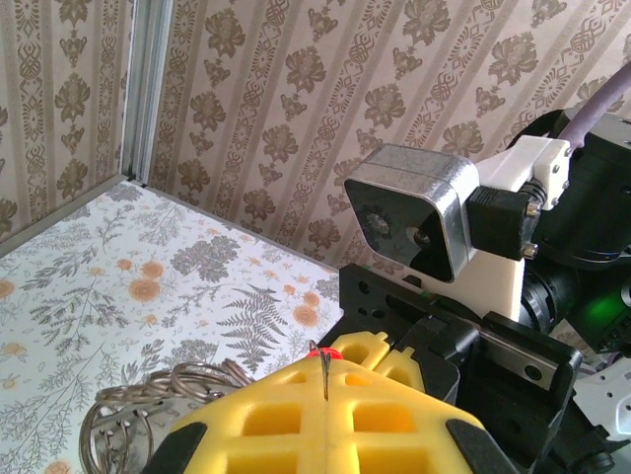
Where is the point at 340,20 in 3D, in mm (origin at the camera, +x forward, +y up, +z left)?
(571, 325, -33)

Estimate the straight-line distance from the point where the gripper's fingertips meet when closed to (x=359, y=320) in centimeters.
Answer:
7.9

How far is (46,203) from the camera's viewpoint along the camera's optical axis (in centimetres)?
58.5

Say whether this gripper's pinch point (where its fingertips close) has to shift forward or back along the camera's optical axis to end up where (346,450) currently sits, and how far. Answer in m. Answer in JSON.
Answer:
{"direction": "back", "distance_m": 0.036}

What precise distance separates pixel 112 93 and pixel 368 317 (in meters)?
0.64

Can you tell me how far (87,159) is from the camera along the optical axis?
2.084 ft

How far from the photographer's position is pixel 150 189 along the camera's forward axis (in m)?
0.73

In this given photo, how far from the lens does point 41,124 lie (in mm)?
512

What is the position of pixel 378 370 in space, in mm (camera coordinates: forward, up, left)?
(133, -46, -21)

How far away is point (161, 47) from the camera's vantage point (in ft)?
2.08

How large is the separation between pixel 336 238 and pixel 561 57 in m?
0.46

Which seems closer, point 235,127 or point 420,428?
point 420,428

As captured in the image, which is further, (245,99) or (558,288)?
(245,99)

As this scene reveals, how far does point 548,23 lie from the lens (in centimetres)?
52.5

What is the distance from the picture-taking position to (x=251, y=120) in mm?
679

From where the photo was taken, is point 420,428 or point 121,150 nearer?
point 420,428

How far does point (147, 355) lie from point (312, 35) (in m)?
0.51

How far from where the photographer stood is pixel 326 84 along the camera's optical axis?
62.2cm

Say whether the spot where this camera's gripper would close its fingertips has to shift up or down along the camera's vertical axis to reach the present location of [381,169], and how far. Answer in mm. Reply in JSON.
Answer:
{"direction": "up", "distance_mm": 58}

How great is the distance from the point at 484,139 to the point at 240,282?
1.496 ft

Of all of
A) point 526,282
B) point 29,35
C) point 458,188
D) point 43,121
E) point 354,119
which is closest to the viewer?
point 458,188

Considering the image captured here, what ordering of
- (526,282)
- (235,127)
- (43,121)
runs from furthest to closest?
1. (235,127)
2. (43,121)
3. (526,282)

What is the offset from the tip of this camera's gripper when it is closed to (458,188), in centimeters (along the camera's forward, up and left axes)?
(2.5, 5.0, -4.2)

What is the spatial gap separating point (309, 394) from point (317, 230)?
69.5cm

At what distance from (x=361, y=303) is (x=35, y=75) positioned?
1.712ft

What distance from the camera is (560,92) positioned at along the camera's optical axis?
1.853 ft

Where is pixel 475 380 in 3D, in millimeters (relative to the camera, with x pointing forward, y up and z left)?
(152, -57, -63)
